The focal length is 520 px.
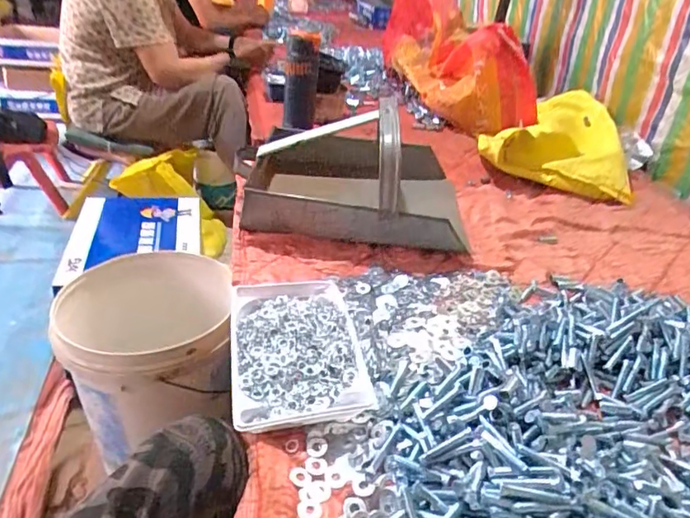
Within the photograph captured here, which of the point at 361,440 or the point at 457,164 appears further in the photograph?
the point at 457,164

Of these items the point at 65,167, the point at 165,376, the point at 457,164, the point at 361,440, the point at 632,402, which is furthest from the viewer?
the point at 65,167

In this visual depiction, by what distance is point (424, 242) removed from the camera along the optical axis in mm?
829

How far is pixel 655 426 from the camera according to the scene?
0.58 metres

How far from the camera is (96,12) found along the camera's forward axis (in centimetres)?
108.8

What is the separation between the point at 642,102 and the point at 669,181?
186 millimetres

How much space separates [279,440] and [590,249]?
0.63 m

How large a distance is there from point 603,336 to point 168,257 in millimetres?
706

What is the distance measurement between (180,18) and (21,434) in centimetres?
96.8

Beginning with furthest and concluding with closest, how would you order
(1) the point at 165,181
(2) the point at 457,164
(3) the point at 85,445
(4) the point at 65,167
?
(4) the point at 65,167, (1) the point at 165,181, (2) the point at 457,164, (3) the point at 85,445

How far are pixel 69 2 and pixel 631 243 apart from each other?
3.966ft

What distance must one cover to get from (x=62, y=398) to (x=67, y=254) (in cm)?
29.4

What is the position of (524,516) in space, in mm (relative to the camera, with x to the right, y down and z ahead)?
(152, 218, 439)

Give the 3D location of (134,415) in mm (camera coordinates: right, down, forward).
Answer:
(-331, 246, 815)

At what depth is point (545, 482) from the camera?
448 millimetres

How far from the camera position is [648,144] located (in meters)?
1.14

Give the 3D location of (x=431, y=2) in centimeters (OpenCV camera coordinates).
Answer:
(23.4, -69.3, 139.7)

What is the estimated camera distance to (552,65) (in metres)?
1.49

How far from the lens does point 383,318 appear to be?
69.1cm

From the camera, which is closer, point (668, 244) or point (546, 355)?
point (546, 355)

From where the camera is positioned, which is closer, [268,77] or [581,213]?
[581,213]

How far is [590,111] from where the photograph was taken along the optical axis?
124.3 cm

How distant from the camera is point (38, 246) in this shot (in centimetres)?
137.0
